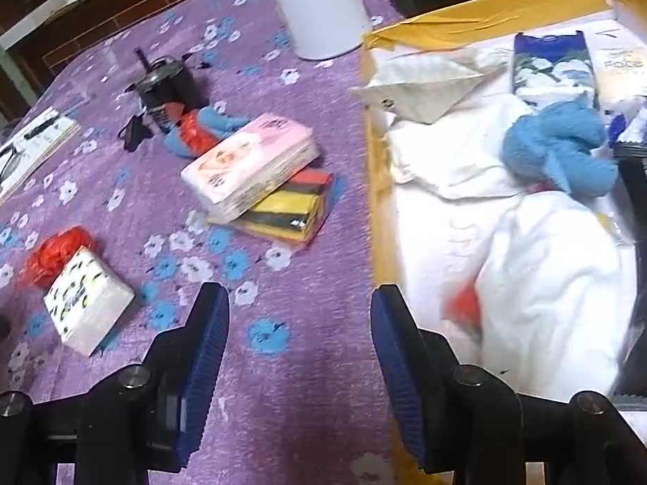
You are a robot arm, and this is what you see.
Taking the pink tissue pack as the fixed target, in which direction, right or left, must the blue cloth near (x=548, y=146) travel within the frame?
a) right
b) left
b)
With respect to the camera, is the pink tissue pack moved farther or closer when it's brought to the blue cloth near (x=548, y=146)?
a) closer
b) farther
a)
